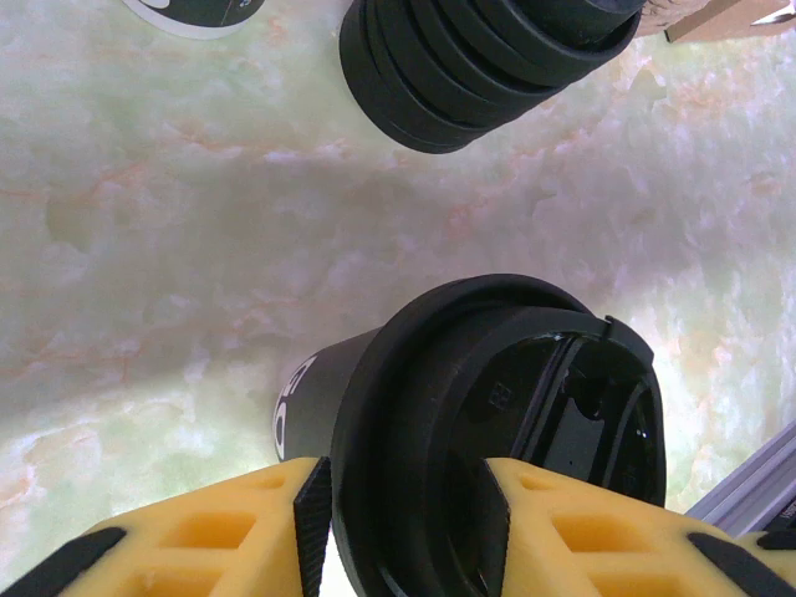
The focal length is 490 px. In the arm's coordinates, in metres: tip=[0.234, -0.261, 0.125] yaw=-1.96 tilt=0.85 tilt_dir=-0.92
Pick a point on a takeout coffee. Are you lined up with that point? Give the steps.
Takeout coffee: pixel (498, 424)
Going straight down, the gripper lands at: (403, 450)
Offset right in the image ≈ 0.017 m
Offset up in the image ≈ 0.005 m
Image right, in the arm's axes = (cos(yaw), sin(yaw)) = (cos(-1.96), sin(-1.96)) = (-0.379, -0.925)
Image up, in the arm's axes = (-sin(yaw), cos(yaw)) = (0.925, -0.379)
Move = offset right × image right + offset up × image up = 0.017 × (-0.379, -0.925) + 0.005 × (0.925, -0.379) = (-0.002, -0.018) m
New position = tip + move = (0.234, -0.261) + (-0.002, -0.018) = (0.232, -0.279) m
Length of the move = √((-0.002)² + (-0.018)²) = 0.018 m
Lined up (within 0.02 m)? 0.018 < 0.02, so yes
